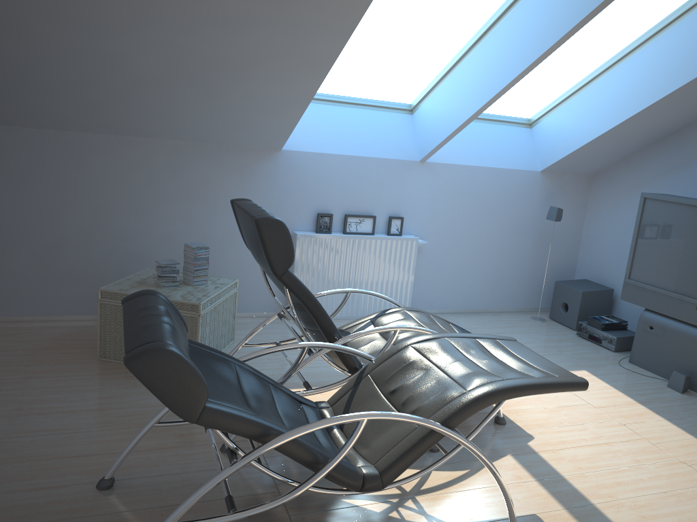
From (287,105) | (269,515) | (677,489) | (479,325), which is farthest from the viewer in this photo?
(479,325)

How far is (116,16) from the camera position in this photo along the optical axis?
10.9 feet

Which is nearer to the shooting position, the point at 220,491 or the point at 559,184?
the point at 220,491

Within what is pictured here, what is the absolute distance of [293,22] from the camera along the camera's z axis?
3511 millimetres

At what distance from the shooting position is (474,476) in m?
3.18

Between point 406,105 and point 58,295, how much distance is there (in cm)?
349

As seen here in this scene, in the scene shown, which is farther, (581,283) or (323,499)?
(581,283)

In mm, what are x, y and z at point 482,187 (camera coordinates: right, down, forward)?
(1320, -722, 5958)

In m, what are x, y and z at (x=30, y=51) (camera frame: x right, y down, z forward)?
(-1.89, -1.24, 3.58)

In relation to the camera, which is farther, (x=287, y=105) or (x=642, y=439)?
(x=287, y=105)

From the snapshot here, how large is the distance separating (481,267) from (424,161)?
51.0 inches

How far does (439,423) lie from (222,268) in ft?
10.4

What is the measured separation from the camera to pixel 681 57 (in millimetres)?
4640

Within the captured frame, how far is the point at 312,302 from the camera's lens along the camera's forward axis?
322 cm

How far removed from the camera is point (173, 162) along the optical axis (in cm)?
488

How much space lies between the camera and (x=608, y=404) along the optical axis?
14.0 ft

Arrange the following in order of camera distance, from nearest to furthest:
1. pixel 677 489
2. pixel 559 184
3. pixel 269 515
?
1. pixel 269 515
2. pixel 677 489
3. pixel 559 184

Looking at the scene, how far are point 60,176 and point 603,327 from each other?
4818 millimetres

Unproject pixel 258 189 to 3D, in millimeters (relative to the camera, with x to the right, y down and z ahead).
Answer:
(-767, -615, 5173)

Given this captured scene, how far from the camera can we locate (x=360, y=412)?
228cm

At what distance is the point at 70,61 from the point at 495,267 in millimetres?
4301

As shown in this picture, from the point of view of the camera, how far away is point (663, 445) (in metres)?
3.73

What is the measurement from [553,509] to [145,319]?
2.14 meters
